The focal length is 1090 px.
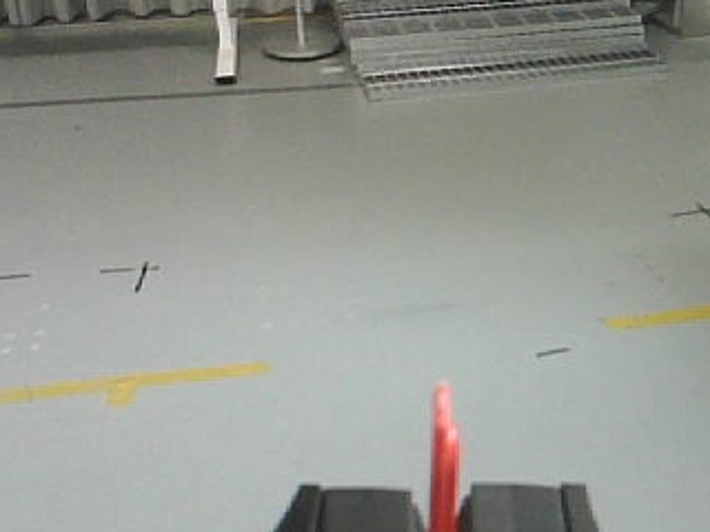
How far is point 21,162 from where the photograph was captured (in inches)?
114.35

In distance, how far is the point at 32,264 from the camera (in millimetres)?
2389

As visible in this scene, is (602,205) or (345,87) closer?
(602,205)

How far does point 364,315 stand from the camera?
211.7cm

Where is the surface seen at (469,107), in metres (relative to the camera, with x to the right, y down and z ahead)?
(0.327, -0.456, 3.129)

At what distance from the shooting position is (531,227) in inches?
95.62

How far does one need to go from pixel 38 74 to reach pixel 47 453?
80.20 inches

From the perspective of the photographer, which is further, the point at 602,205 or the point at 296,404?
the point at 602,205

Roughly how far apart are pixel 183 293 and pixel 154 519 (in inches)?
27.01

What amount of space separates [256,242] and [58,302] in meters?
0.44

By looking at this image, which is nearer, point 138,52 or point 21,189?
point 21,189

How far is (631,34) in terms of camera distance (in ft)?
11.27

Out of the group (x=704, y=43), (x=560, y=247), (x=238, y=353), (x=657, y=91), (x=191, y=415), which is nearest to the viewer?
(x=191, y=415)

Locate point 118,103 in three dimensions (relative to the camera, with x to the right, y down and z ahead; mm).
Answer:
(-685, -476, 3282)

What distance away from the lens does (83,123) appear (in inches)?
123.60

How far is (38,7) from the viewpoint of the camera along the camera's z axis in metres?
3.97

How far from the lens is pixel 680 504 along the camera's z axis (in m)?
1.59

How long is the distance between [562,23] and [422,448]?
207.0 cm

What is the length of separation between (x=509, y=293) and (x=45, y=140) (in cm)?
147.4

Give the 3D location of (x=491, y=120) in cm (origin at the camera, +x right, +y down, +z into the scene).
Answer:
(37.9, -40.6, 302.9)

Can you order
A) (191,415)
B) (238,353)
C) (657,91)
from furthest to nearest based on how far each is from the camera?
(657,91)
(238,353)
(191,415)

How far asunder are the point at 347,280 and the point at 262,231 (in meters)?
0.31

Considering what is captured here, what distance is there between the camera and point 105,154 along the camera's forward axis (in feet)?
9.59
